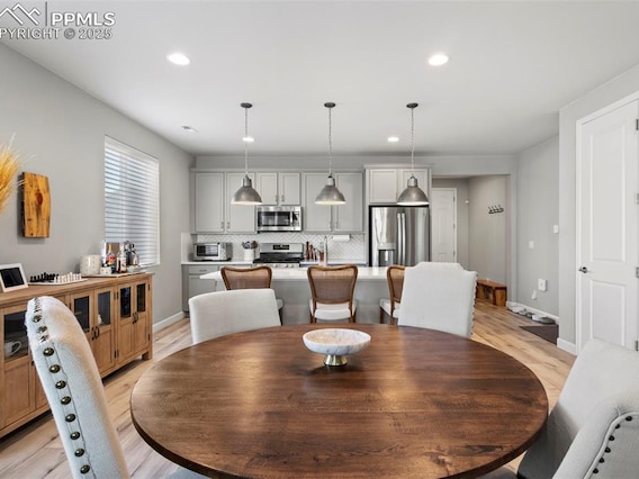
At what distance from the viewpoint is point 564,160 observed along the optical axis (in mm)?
3707

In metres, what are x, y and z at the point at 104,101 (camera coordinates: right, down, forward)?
(-2.13, -1.36, 3.64)

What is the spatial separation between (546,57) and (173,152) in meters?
4.67

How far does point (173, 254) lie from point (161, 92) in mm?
2527

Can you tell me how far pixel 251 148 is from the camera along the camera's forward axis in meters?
5.55

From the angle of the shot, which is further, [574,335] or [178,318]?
[178,318]

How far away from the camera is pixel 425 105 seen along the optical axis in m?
3.63

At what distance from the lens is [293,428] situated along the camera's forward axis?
0.82 meters

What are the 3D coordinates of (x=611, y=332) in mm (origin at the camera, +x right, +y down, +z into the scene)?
(2562, 814, 3033)

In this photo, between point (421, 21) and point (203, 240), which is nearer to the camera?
point (421, 21)

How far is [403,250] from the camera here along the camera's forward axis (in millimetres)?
5373

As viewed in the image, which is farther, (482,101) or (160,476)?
(482,101)

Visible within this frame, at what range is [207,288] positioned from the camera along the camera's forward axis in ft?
18.1

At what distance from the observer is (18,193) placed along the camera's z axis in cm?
267

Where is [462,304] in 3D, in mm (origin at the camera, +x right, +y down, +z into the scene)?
(777, 350, 1902)

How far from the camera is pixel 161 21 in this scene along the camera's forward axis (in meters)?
2.28

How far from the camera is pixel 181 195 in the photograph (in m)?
5.53

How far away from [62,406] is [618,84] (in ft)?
13.6

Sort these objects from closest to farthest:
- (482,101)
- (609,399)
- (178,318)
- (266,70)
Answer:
1. (609,399)
2. (266,70)
3. (482,101)
4. (178,318)

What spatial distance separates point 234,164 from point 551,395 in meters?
5.28

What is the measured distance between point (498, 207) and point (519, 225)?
0.60 metres

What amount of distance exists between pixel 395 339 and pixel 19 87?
3.15 meters

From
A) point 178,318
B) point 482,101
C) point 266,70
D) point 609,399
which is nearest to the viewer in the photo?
point 609,399
